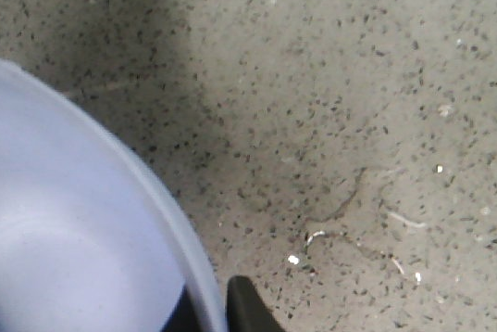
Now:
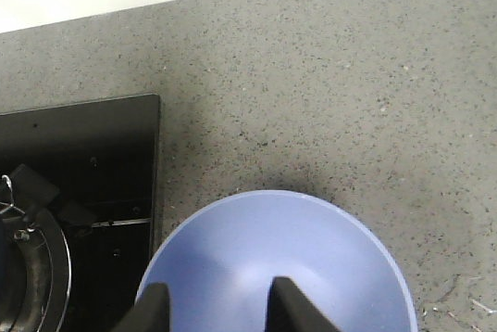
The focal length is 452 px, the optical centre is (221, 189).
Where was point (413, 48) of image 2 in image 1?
out of view
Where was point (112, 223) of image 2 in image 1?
out of view
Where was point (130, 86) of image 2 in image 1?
out of view
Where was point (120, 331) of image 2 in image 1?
on the gripper
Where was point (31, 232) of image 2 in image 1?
out of view
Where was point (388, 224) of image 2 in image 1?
[248, 91]
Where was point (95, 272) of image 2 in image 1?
out of view
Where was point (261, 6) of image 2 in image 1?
out of view
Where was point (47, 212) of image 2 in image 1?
out of view
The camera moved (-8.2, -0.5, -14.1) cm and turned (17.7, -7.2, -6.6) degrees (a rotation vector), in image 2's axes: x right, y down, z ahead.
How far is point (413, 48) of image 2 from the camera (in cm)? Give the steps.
In image 1: out of view, so can't triangulate
Depth by eye: about 36.8 cm
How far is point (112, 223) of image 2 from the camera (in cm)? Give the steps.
In image 1: out of view, so can't triangulate
Depth by eye: about 36.1 cm
